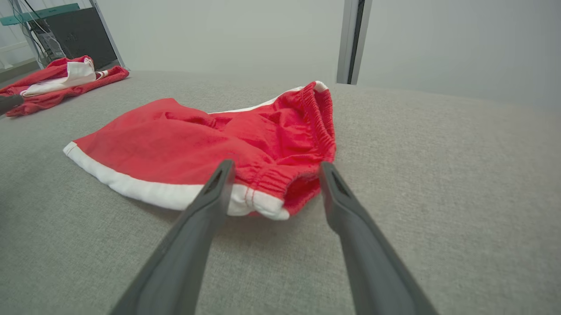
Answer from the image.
Judging from the image, how far is pixel [171, 72] from pixel [473, 175], in cm? Tell me briefly. Answer: About 57.0 cm, straight-line.
Under 30 cm from the camera, pixel [449, 88]? Reply YES or NO. Answer: NO
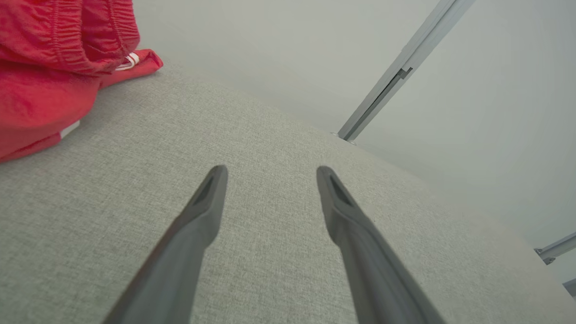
Judging from the image, how far is pixel [53, 207] from pixel [509, 319], in cm? Tell me briefly. Answer: About 47.3 cm, straight-line.
Under 20 cm from the camera, pixel [240, 93]? Reply YES or NO. Answer: NO
